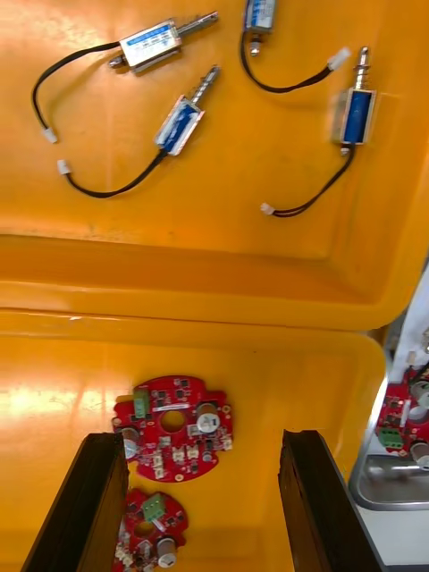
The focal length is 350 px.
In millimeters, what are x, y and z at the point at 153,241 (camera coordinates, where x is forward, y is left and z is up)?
(230, 35, 23)

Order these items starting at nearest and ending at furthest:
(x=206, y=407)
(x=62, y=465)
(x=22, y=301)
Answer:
(x=22, y=301), (x=206, y=407), (x=62, y=465)

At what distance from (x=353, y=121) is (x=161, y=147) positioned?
0.113 meters

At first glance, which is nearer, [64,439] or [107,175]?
[107,175]

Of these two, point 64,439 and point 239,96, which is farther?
point 64,439

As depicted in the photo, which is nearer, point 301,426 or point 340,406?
point 340,406

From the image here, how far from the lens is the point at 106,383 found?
0.859 feet

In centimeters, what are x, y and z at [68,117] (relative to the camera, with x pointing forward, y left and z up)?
(20.2, 8.0, 9.3)

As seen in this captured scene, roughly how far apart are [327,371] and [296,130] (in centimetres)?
15.6

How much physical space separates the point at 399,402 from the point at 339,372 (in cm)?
11.5

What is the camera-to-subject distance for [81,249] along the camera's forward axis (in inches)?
8.48

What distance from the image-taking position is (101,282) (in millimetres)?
174

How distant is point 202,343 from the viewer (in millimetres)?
185

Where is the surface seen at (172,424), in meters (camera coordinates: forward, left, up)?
(0.274, 0.026, -0.116)

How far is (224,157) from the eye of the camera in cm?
21.6

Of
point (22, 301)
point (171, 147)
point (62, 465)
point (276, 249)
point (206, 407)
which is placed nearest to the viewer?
point (22, 301)

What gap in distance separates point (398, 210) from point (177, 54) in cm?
14.7

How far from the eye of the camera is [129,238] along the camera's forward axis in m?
0.228

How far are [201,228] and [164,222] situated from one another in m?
0.024

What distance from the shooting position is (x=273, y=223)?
233 millimetres

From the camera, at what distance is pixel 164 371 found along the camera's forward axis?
0.862 feet

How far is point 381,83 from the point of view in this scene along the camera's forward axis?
200 millimetres

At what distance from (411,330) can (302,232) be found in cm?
12.2
